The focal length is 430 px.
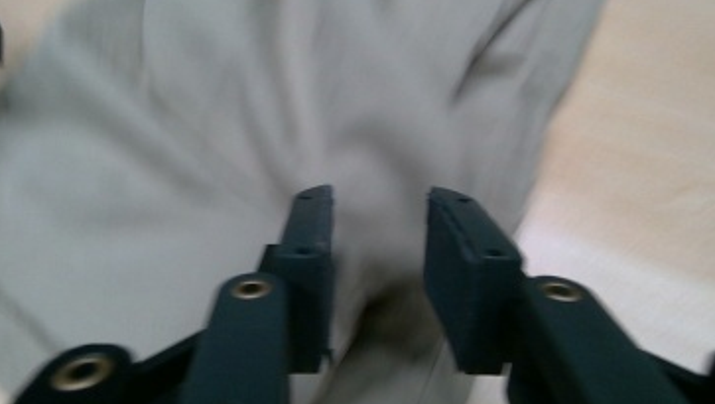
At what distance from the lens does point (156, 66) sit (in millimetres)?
213

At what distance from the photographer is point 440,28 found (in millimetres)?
204

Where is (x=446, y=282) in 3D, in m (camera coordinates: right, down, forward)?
(0.018, 0.017, 0.089)

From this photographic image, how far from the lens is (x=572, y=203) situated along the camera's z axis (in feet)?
0.564

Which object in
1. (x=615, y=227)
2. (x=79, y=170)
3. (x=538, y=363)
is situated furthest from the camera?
(x=79, y=170)

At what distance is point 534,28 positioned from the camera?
212mm

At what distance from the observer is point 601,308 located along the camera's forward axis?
0.066 m

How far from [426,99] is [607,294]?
102 mm

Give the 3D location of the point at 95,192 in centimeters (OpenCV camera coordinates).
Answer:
(-11.3, -0.4, 18.1)

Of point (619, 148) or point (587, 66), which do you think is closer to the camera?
point (619, 148)

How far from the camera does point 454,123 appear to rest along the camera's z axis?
182mm

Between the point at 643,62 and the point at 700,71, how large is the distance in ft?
0.078

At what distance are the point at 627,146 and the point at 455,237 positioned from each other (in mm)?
141

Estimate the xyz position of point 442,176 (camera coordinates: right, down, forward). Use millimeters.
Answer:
(33, -10, 170)

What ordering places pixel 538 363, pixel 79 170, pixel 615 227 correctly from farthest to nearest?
1. pixel 79 170
2. pixel 615 227
3. pixel 538 363

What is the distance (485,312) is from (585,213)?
4.53 inches

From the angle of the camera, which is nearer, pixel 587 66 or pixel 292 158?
pixel 292 158

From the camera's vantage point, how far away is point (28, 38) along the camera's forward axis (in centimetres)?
25.2

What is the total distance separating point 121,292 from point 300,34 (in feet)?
0.451

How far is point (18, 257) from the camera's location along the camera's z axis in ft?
0.567

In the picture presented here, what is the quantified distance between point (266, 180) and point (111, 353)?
4.93 inches

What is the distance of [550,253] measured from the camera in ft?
0.531

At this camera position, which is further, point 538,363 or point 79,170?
point 79,170
